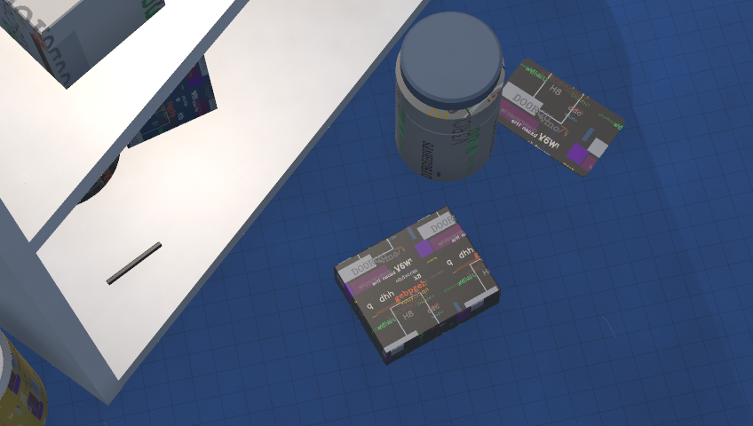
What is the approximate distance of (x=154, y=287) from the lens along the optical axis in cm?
101.0

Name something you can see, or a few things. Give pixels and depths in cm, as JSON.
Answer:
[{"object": "card", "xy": [557, 117], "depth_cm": 106.9}]

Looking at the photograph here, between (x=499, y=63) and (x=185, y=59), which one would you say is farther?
(x=499, y=63)

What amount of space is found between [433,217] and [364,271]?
0.059 m

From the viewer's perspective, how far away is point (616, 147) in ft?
3.479

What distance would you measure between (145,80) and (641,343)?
0.406 meters

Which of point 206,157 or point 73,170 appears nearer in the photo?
point 73,170

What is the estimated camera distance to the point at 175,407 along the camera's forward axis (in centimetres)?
99.6

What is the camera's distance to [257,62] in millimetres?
1070

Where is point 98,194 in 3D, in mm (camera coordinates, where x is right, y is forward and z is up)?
(-190, 1035, 12)

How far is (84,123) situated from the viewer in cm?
76.7

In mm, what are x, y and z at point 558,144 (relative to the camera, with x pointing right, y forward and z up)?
(127, 1061, 48)

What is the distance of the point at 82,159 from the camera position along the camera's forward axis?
76.0 cm

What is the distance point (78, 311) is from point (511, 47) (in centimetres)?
35.8

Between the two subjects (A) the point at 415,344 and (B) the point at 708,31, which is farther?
(B) the point at 708,31

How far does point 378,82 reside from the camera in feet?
3.545

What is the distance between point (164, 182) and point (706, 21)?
0.405m

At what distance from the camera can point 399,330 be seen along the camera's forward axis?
0.984m
